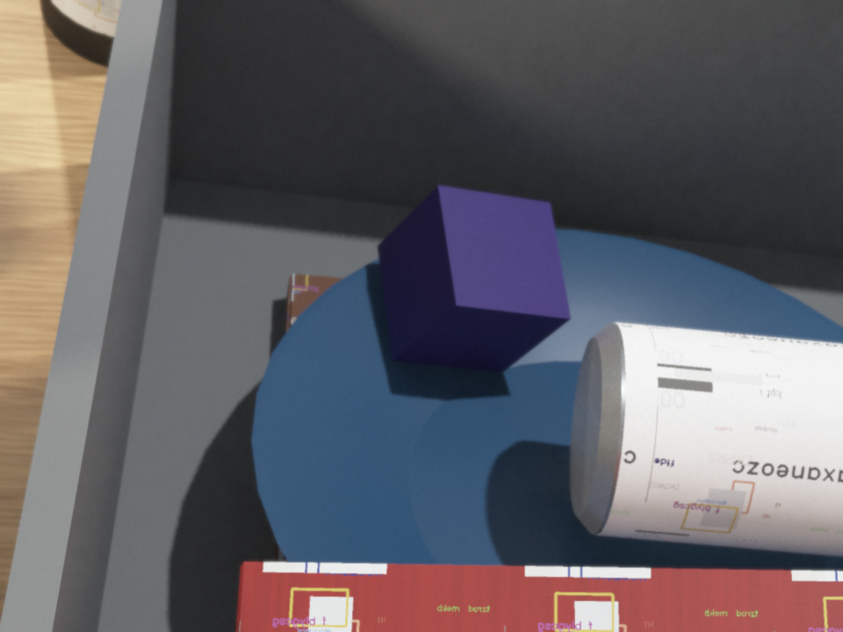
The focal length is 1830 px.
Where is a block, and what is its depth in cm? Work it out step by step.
Location: (472, 280)
Endpoints: (383, 290), (561, 266)
Apparent span = sqrt((561 - 383)^2 + (290 - 266)^2) = 180 px
Real span: about 5.0 cm
Depth = focal length * real span / apparent span = 1830 * 5.0 / 180 = 50.8 cm
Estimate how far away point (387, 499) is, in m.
0.468
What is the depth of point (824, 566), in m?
0.482
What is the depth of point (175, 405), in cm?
51.9
